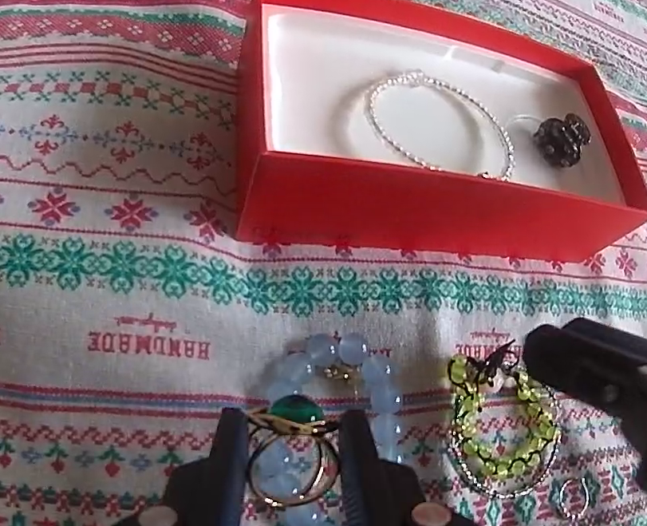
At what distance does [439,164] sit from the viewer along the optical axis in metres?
0.184

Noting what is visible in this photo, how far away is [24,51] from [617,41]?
1.487 feet

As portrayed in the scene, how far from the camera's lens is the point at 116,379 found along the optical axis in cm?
14.1

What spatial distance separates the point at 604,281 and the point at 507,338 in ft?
0.262

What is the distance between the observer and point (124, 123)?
0.175 metres

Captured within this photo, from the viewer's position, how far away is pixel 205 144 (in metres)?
0.190

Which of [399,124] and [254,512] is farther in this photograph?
[399,124]

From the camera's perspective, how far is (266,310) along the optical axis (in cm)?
17.8

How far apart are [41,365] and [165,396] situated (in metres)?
0.042

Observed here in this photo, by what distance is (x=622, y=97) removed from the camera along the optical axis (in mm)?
301

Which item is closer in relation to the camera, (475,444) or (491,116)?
(475,444)

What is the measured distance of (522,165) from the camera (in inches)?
7.96

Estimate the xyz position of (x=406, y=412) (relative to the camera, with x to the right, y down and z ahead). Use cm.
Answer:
(3.1, 5.5, 17.5)

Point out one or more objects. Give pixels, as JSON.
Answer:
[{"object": "green-stone ring", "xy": [292, 451]}]

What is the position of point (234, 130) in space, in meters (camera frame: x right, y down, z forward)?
(-0.037, -0.057, 0.203)

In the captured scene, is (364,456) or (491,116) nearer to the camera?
(364,456)

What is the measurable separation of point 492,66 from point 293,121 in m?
0.112

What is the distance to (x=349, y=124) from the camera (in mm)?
177
